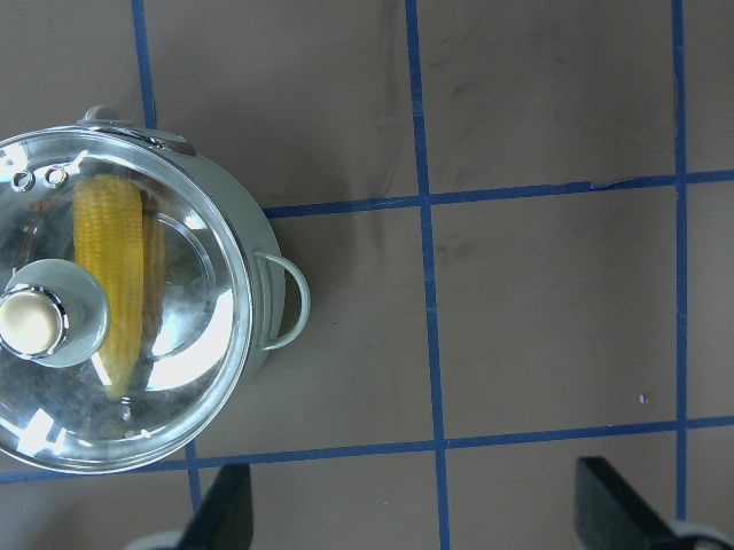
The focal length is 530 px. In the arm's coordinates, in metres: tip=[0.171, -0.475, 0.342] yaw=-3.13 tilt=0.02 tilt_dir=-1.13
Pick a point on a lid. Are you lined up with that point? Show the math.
Lid: at (184, 344)
Spot straight below the gripper: (386, 309)
Offset right in the picture ≈ -0.156 m
Offset up in the picture ≈ -0.010 m
Picture right, in the arm's axes = (cos(yaw), sin(yaw)) = (cos(-3.13), sin(-3.13)) = (-1.000, -0.012)
Picture up, in the arm's axes = (-sin(yaw), cos(yaw)) = (0.012, -1.000)
Move = offset right × picture right + offset up × picture up = -0.156 × (-1.000, -0.012) + (-0.010) × (0.012, -1.000) = (0.156, 0.012) m
Target = tip + move = (0.171, -0.475) + (0.156, 0.012) = (0.327, -0.463) m
Length of the move = √(0.156² + 0.012²) = 0.156 m
Lined up (within 0.02 m)? 0.156 ≥ 0.02, so no
